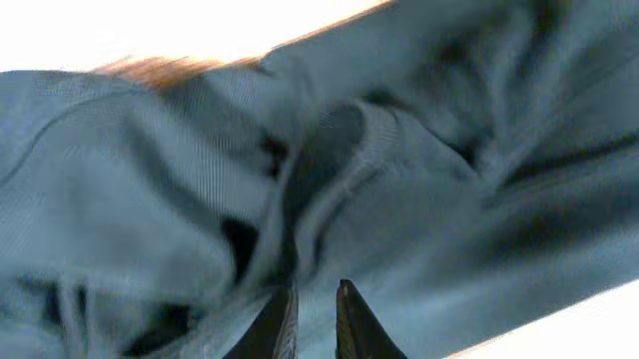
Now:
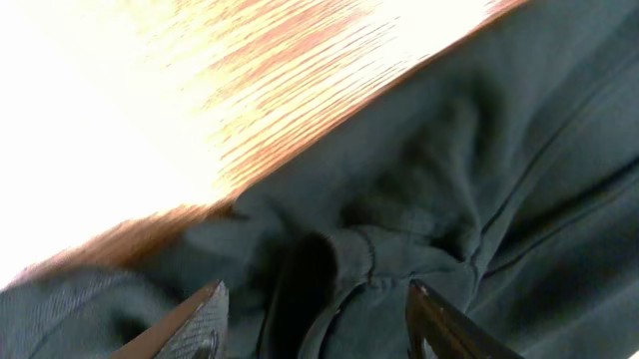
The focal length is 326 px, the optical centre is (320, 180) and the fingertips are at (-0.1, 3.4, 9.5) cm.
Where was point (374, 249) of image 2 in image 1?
[402, 132]
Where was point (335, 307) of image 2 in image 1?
[349, 188]
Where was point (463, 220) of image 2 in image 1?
[488, 132]
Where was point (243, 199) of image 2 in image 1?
[272, 57]
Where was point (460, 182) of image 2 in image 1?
[495, 94]
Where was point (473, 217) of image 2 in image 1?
[496, 134]
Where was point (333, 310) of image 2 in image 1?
[345, 191]
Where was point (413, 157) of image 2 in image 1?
[454, 57]
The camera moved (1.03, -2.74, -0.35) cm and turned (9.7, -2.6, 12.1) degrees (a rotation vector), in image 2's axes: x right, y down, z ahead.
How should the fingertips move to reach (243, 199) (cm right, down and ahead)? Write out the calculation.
Same point in image 1: (272, 57)
Lens distortion: small
Without the rotation = (272, 57) rotated by (-9.7, 2.6, -12.1) degrees = (271, 127)
Disparity in y = 127 - 199 = -72 px
Pixels from centre = 127 - 180 = -53 px
Depth = (focal length · move down - pixels from centre · move ahead) / disparity = (326 · (-2.74) - (-53) · (-0.35)) / (-72) = (-893.24 - 18.55) / (-72) = -911.79 / (-72) = 12.7 cm
Right of the camera = (x - centre x) · depth / focal length = (243 - 320) · 12.7 / 326 = -3.0 cm
Down from the camera = (y - centre y) · depth / focal length = (199 - 180) · 12.7 / 326 = 0.7 cm
Offset = (right, down, depth) - fingertips = (-3.0, 0.7, 12.7) - (-0.1, 3.4, 9.5) = (-2.9, -2.7, 3.2) cm
Is that point where the fingertips would close? no
